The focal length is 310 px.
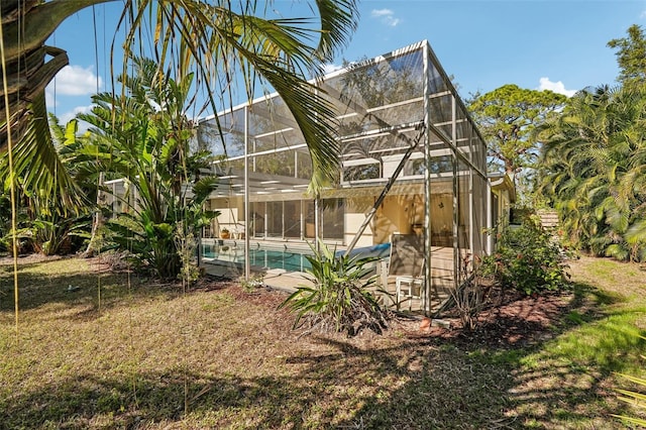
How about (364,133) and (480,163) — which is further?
(480,163)

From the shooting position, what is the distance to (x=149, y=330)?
16.8ft

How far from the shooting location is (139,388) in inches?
136

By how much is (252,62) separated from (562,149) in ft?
58.2

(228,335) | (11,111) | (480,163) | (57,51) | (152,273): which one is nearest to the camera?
(11,111)

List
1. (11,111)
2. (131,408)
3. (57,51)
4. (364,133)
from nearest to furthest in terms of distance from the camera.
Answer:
(11,111)
(57,51)
(131,408)
(364,133)

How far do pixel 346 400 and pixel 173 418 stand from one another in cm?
173

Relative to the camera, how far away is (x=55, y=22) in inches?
60.1

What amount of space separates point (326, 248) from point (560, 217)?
50.8ft

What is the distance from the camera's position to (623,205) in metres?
10.8

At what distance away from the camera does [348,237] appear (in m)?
15.7

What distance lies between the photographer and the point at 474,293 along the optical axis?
528 cm

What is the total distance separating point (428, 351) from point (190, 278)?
6.03m

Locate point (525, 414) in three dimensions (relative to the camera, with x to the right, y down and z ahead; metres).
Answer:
(1.99, 1.96, 3.01)

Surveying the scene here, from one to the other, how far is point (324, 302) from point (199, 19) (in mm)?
4183

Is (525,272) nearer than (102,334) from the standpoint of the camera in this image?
No

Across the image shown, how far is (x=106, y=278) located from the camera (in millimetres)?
8992

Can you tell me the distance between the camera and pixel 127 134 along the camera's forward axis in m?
7.12

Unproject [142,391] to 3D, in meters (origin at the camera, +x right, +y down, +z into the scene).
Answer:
(-2.00, 1.96, 3.41)

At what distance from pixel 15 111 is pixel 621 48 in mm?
34495

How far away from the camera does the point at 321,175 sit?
5.39 meters

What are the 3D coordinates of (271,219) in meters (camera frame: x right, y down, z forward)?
(-3.45, 0.30, 20.39)

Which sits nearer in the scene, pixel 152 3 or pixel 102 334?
pixel 152 3
